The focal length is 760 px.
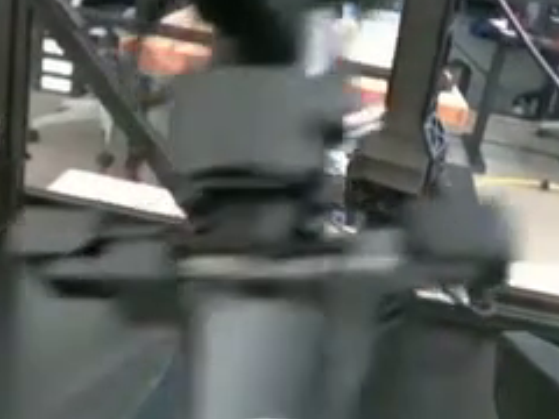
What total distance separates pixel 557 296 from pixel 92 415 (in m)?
0.729

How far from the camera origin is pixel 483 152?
4.595m

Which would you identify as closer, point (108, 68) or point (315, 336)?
point (315, 336)

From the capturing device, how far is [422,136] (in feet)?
2.045

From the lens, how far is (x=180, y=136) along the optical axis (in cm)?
24.7

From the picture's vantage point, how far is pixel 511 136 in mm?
5067

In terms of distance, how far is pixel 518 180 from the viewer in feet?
13.680

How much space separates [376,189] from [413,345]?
0.451 feet

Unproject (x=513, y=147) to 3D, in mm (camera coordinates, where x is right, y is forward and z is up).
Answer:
(1492, 4844, 390)

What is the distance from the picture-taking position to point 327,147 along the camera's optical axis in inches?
9.99

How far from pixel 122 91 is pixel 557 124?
4909 mm

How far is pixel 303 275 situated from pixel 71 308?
37.8cm

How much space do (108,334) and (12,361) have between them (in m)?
0.078

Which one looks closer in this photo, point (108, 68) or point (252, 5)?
point (252, 5)

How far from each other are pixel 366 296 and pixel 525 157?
15.417ft

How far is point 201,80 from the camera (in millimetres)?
242

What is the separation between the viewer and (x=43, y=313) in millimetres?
589

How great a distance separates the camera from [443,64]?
603 millimetres

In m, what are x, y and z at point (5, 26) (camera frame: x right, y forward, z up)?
(-0.231, 0.648, 0.154)

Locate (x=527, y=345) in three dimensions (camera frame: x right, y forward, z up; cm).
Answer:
(3.4, 10.2, -1.9)
